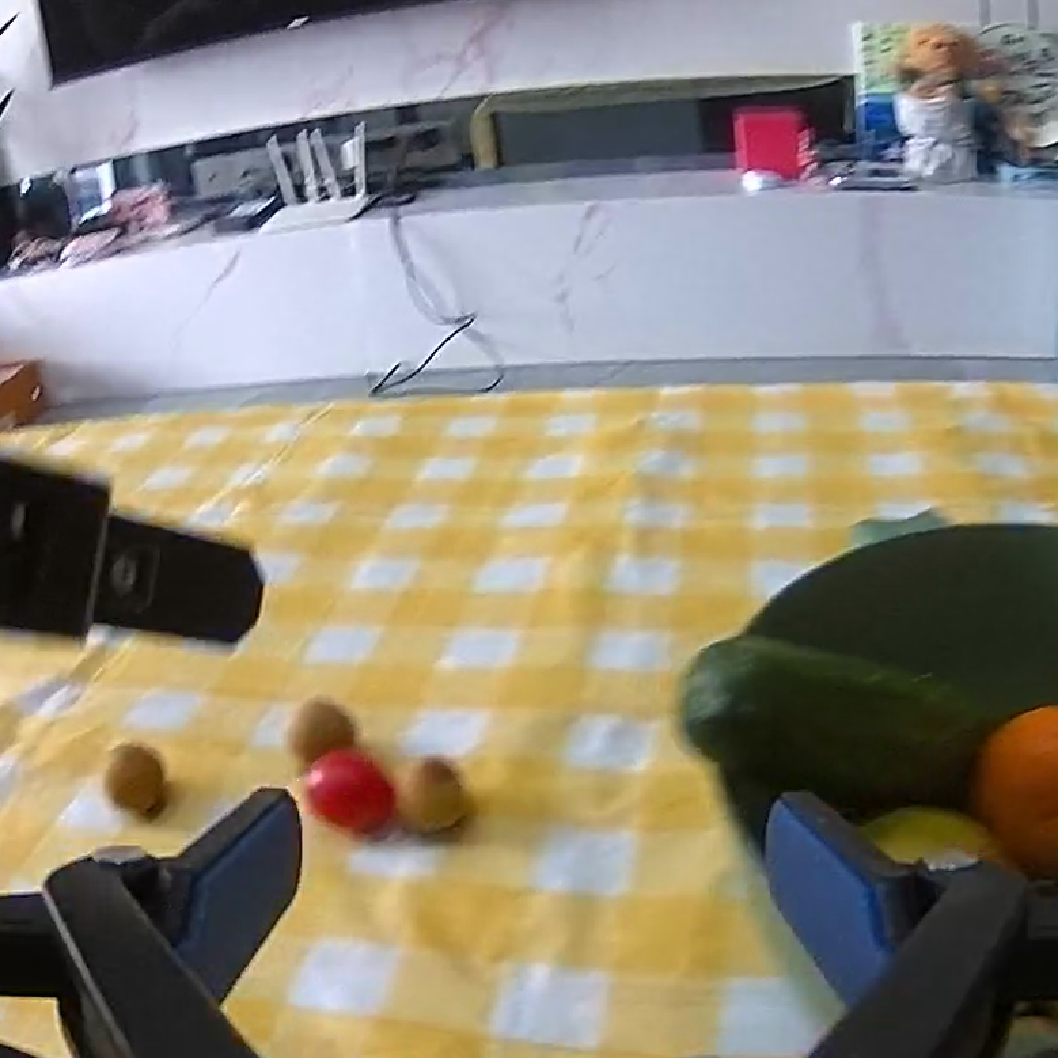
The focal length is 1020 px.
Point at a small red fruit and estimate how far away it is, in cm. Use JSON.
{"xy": [345, 788], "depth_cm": 33.0}
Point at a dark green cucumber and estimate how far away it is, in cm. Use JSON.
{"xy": [859, 732], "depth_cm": 22.8}
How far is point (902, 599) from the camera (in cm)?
30.5
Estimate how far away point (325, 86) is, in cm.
188.2
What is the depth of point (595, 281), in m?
1.763
